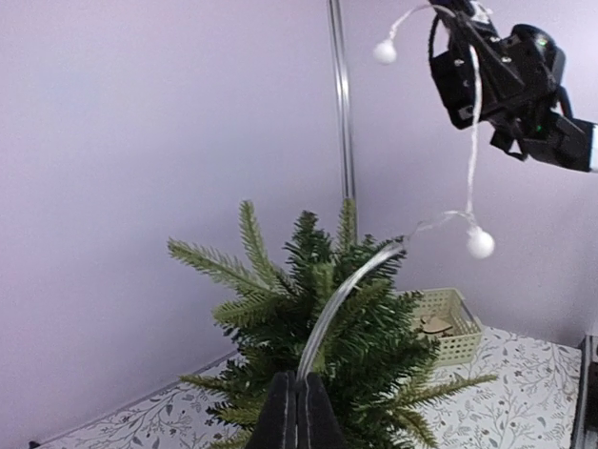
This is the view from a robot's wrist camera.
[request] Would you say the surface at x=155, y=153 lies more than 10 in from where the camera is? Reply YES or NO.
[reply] YES.
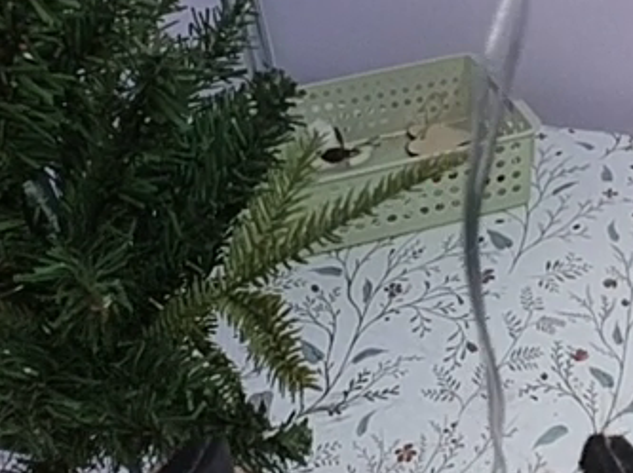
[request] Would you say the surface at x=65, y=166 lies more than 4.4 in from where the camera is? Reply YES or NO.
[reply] YES.
